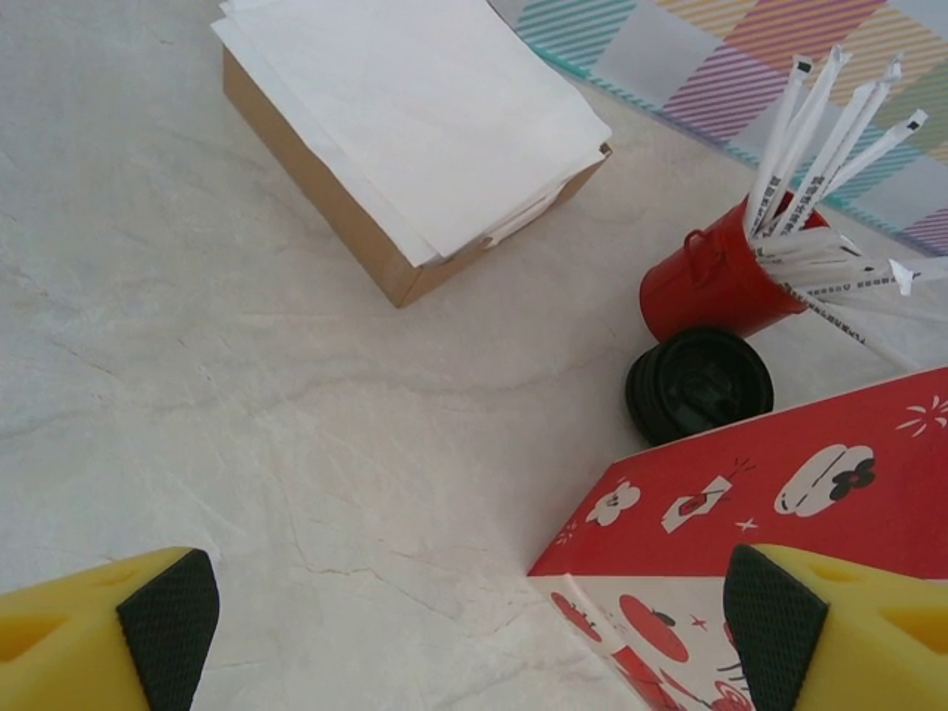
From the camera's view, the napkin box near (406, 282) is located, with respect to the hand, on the left.
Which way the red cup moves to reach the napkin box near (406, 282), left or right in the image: left.
